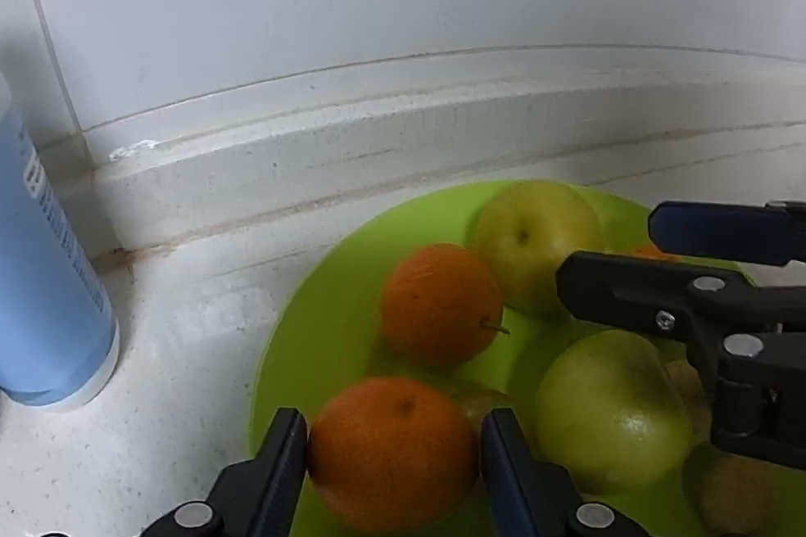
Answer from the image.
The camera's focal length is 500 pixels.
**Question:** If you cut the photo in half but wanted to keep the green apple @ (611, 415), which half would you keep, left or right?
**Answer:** Right

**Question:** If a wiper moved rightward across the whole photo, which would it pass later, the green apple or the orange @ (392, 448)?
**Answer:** The green apple

